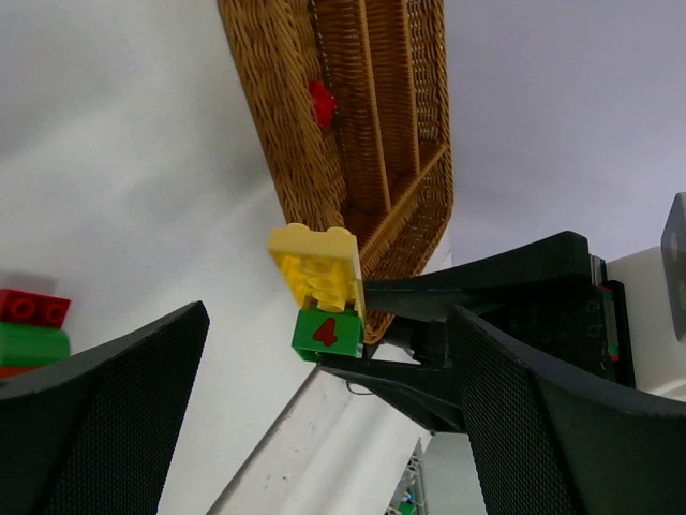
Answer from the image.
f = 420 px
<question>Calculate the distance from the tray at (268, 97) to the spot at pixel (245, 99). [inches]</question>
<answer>0.9 in</answer>
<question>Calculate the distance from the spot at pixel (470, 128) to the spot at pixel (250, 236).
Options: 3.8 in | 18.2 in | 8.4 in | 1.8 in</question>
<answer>18.2 in</answer>
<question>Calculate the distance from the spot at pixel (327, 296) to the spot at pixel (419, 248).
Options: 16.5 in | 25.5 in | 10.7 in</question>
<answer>16.5 in</answer>
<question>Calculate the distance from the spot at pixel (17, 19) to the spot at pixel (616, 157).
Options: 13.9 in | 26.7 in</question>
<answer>26.7 in</answer>
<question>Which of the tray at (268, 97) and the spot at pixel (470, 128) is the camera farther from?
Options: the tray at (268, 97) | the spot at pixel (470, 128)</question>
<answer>the spot at pixel (470, 128)</answer>
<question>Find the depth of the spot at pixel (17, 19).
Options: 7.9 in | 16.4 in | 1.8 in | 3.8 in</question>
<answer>7.9 in</answer>
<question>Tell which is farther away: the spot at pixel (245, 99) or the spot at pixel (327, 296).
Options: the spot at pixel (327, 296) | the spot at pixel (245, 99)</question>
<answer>the spot at pixel (245, 99)</answer>
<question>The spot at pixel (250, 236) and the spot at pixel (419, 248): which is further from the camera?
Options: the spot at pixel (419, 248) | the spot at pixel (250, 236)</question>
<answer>the spot at pixel (419, 248)</answer>
